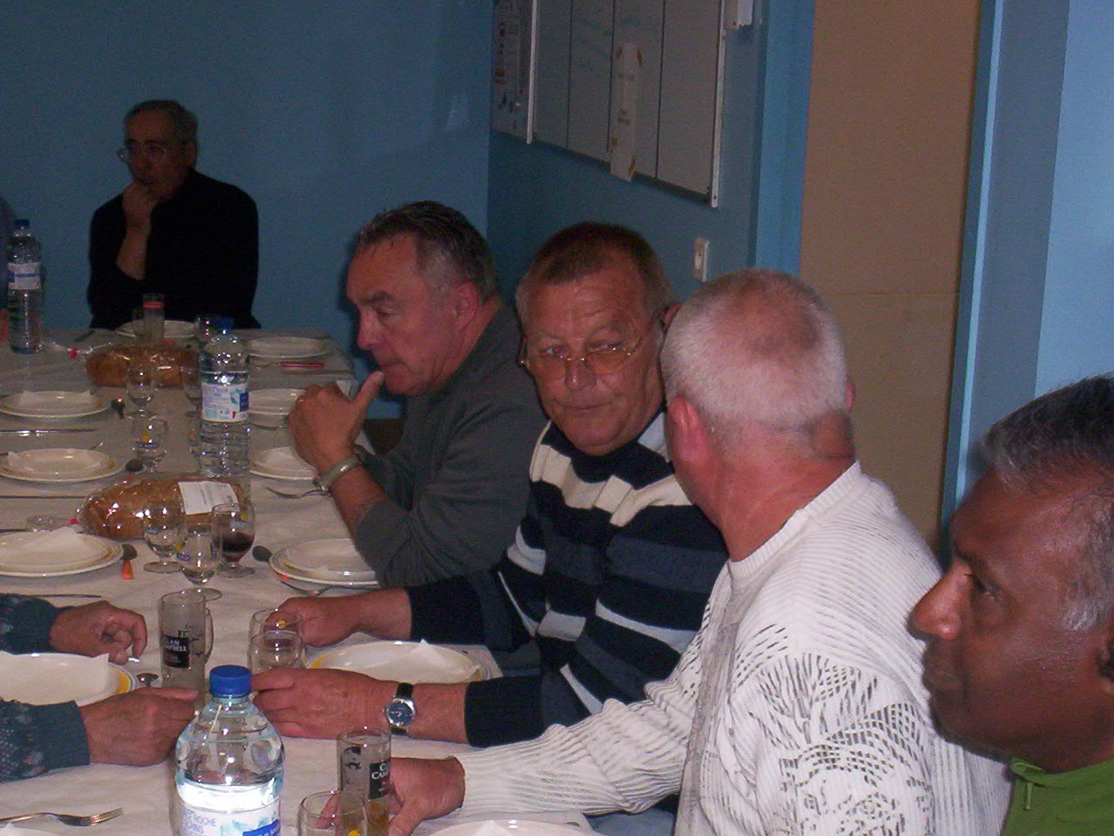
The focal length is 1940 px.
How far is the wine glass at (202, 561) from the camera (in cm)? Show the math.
Edges: (204, 514), (208, 599)
True span ≈ 12.4 cm
Span in the image = √((208 - 204)² + (599 - 514)²) = 85 px
Depth = focal length × true span / span in the image = 1940 × 12.4 / 85 = 283.0 cm
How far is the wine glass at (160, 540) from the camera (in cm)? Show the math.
Edges: (163, 501), (163, 572)
True span ≈ 11.0 cm
Span in the image = 572 - 501 = 71 px
Depth = focal length × true span / span in the image = 1940 × 11.0 / 71 = 300.6 cm
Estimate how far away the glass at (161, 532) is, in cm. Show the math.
Edges: (163, 501), (163, 572)
True span ≈ 11.0 cm
Span in the image = 572 - 501 = 71 px
Depth = focal length × true span / span in the image = 1940 × 11.0 / 71 = 300.6 cm
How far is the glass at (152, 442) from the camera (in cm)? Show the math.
Edges: (151, 414), (148, 470)
True span ≈ 10.3 cm
Span in the image = √((151 - 148)² + (470 - 414)²) = 56 px
Depth = focal length × true span / span in the image = 1940 × 10.3 / 56 = 356.8 cm
